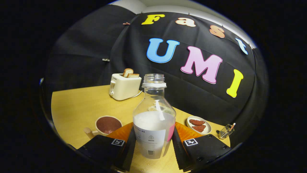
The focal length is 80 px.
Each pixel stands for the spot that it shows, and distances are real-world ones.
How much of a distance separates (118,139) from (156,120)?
57 mm

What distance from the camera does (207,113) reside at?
57.6 cm

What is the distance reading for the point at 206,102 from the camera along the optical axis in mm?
572

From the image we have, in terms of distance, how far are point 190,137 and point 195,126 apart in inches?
15.97

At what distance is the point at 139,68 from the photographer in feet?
2.514

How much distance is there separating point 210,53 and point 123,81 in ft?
2.388

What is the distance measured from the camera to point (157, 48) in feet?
2.196

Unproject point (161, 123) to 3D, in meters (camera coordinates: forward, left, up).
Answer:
(0.085, -0.007, -0.046)

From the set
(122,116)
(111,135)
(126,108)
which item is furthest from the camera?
(126,108)

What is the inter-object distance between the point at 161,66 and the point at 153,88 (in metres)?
0.635

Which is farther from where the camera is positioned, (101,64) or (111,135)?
(101,64)

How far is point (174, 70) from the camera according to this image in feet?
2.108

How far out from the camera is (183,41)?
566 millimetres

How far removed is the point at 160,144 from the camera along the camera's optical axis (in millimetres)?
86

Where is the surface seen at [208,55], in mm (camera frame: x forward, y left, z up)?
(507, -453, 333)

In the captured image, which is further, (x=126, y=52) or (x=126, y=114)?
(x=126, y=52)

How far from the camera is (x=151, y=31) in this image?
2.144 feet
